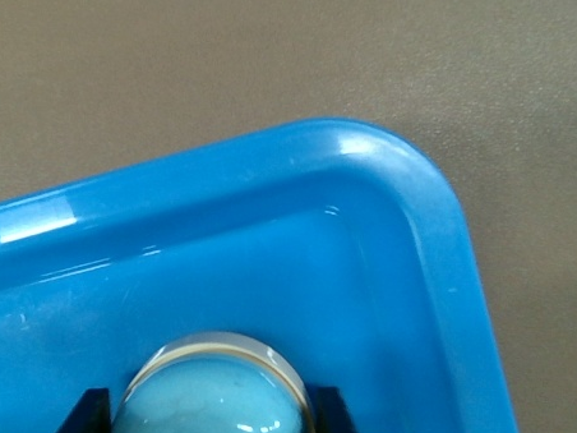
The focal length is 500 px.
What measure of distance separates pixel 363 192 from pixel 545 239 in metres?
0.068

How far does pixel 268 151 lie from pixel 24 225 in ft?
0.226

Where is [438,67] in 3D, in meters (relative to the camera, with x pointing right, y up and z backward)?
(0.047, 0.047, -0.162)

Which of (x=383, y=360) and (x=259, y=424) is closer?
(x=259, y=424)

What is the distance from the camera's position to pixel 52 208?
128 millimetres

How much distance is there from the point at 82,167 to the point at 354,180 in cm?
9.1

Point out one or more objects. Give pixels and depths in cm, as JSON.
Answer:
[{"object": "blue bell", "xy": [216, 423], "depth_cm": 12.5}]

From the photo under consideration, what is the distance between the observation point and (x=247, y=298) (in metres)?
0.158

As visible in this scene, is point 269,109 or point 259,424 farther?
point 269,109

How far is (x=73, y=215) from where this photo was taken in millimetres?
128

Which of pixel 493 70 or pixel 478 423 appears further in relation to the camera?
pixel 493 70

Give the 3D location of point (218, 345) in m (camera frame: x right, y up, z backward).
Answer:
(-0.021, -0.039, -0.148)

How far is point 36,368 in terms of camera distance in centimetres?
15.7

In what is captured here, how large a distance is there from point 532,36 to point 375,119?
0.180 feet

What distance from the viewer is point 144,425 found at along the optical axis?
0.416ft

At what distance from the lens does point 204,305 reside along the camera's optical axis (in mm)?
158

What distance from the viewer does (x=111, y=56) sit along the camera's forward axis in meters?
0.160

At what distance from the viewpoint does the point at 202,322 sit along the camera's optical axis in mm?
158
